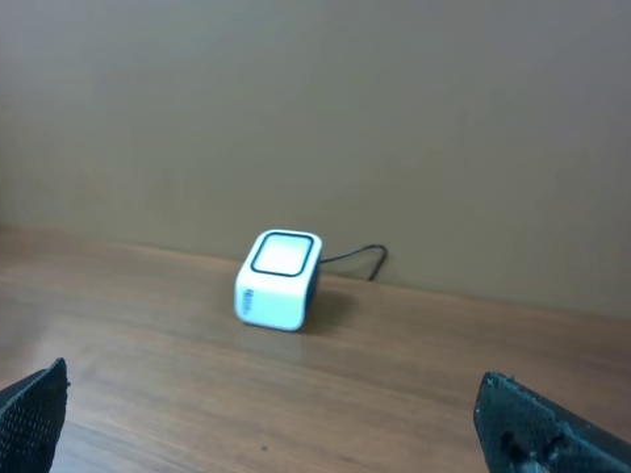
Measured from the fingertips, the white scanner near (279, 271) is 435 mm away.
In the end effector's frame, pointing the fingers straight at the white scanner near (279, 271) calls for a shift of 8 mm right and 189 mm down.
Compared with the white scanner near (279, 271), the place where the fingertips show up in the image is lower.
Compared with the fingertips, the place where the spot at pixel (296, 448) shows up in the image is lower.
